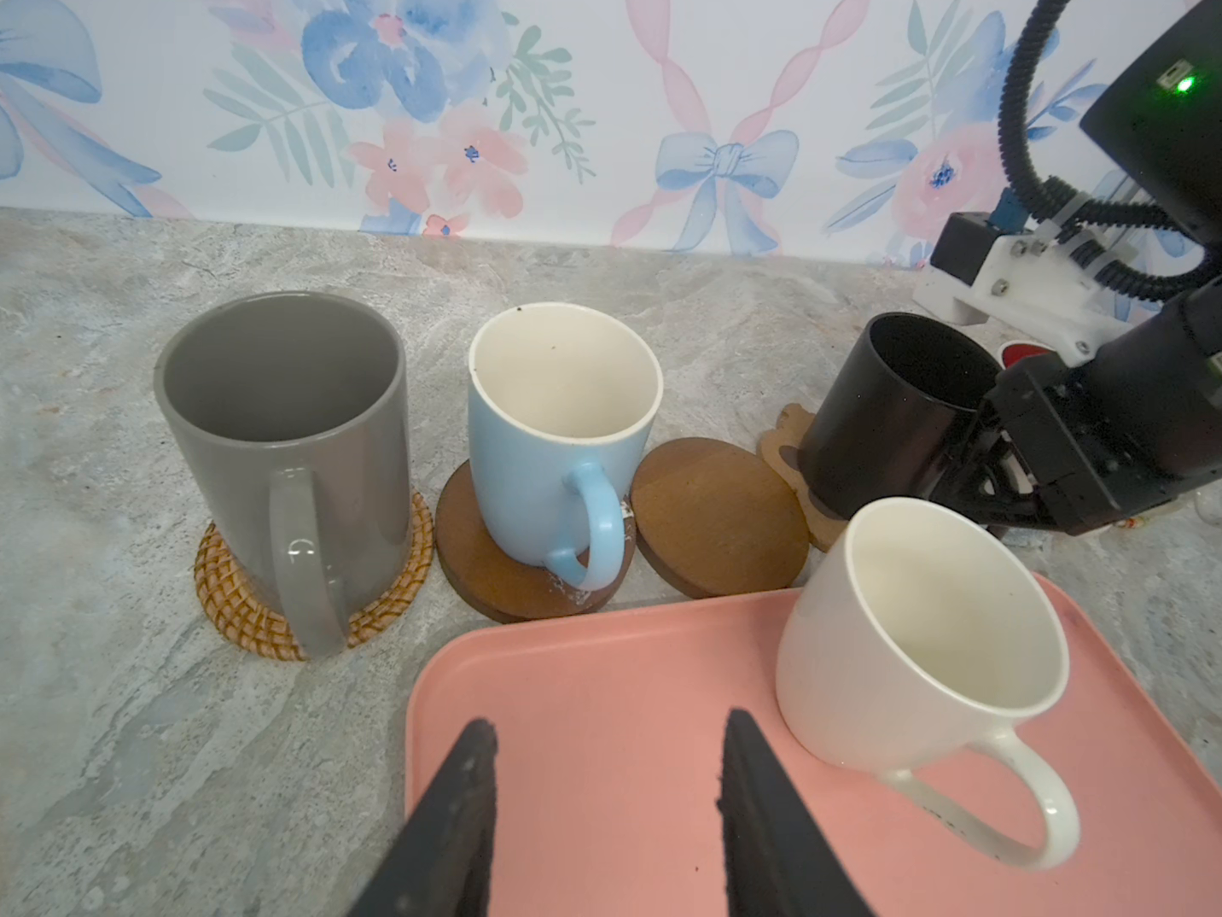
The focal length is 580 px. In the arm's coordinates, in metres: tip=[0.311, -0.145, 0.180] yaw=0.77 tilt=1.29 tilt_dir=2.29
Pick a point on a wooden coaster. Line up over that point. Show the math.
Wooden coaster: pixel (468, 540)
Where the gripper would land: below the image
Offset right in the image ≈ -0.038 m
Offset up in the image ≈ 0.145 m
Image right, in the arm's axes = (cos(yaw), sin(yaw)) = (cos(0.77), sin(0.77)) = (0.718, 0.696)
Image up, in the arm's axes = (-sin(yaw), cos(yaw)) = (-0.696, 0.718)
Move = offset right × image right + offset up × image up = -0.038 × (0.718, 0.696) + 0.145 × (-0.696, 0.718) = (-0.128, 0.078) m
Goal = tip + move = (0.311, -0.145) + (-0.128, 0.078) = (0.183, -0.067) m
Distance to move = √((-0.128)² + 0.078²) = 0.150 m
Lined up before moving (within 0.02 m)? 0.150 ≥ 0.02, so no
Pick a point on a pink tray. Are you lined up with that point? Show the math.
Pink tray: pixel (591, 692)
Where the gripper would land: below the image
Offset right in the image ≈ 0.029 m
Offset up in the image ≈ 0.080 m
Image right, in the arm's axes = (cos(yaw), sin(yaw)) = (cos(0.77), sin(0.77)) = (0.718, 0.696)
Image up, in the arm's axes = (-sin(yaw), cos(yaw)) = (-0.696, 0.718)
Move = offset right × image right + offset up × image up = 0.029 × (0.718, 0.696) + 0.080 × (-0.696, 0.718) = (-0.035, 0.078) m
Goal = tip + move = (0.311, -0.145) + (-0.035, 0.078) = (0.276, -0.067) m
Distance to move = √((-0.035)² + 0.078²) = 0.085 m
Lined up (within 0.02 m)? 0.085 ≥ 0.02, so no
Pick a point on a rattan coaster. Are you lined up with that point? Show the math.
Rattan coaster: pixel (226, 602)
Where the gripper would land: below the image
Offset right in the image ≈ -0.140 m
Offset up in the image ≈ 0.105 m
Image right, in the arm's axes = (cos(yaw), sin(yaw)) = (cos(0.77), sin(0.77)) = (0.718, 0.696)
Image up, in the arm's axes = (-sin(yaw), cos(yaw)) = (-0.696, 0.718)
Move = offset right × image right + offset up × image up = -0.140 × (0.718, 0.696) + 0.105 × (-0.696, 0.718) = (-0.174, -0.022) m
Goal = tip + move = (0.311, -0.145) + (-0.174, -0.022) = (0.137, -0.167) m
Distance to move = √((-0.174)² + (-0.022)²) = 0.175 m
Lined up (within 0.02 m)? 0.175 ≥ 0.02, so no
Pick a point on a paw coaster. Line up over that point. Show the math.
Paw coaster: pixel (789, 441)
Where the gripper would land: below the image
Offset right in the image ≈ 0.169 m
Offset up in the image ≈ 0.249 m
Image right, in the arm's axes = (cos(yaw), sin(yaw)) = (cos(0.77), sin(0.77)) = (0.718, 0.696)
Image up, in the arm's axes = (-sin(yaw), cos(yaw)) = (-0.696, 0.718)
Move = offset right × image right + offset up × image up = 0.169 × (0.718, 0.696) + 0.249 × (-0.696, 0.718) = (-0.052, 0.296) m
Goal = tip + move = (0.311, -0.145) + (-0.052, 0.296) = (0.259, 0.151) m
Distance to move = √((-0.052)² + 0.296²) = 0.301 m
Lined up before moving (within 0.02 m)? 0.301 ≥ 0.02, so no
